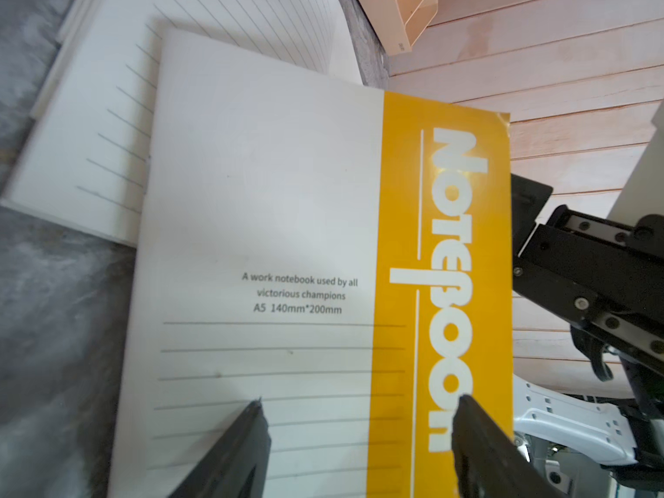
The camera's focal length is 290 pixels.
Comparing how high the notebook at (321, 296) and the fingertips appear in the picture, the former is higher.
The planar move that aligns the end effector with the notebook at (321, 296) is 1.4 centimeters left and 2.6 centimeters up.
